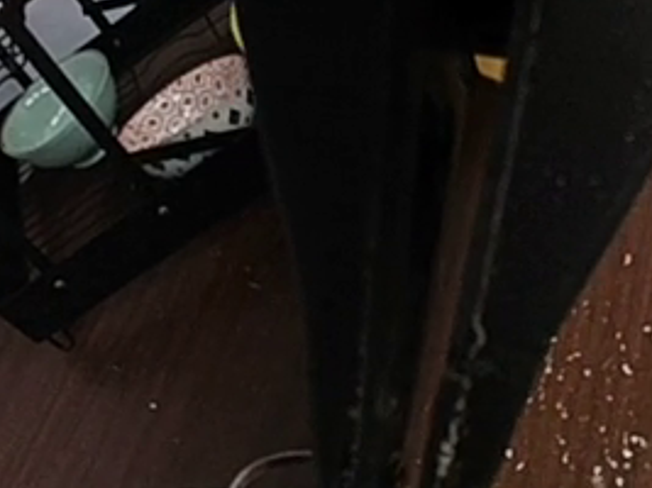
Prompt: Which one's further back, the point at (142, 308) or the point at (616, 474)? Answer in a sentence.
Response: Between the point at (142, 308) and the point at (616, 474), the greater distance from the camera belongs to the point at (142, 308).

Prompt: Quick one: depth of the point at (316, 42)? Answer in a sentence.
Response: The point at (316, 42) sits 79 mm from the camera.

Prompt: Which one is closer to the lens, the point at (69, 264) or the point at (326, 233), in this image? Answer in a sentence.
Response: Of the point at (69, 264) and the point at (326, 233), the camera is closer to the point at (326, 233).

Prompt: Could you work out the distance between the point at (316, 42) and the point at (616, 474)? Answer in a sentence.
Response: The segment joining the point at (316, 42) and the point at (616, 474) has a length of 361 mm.

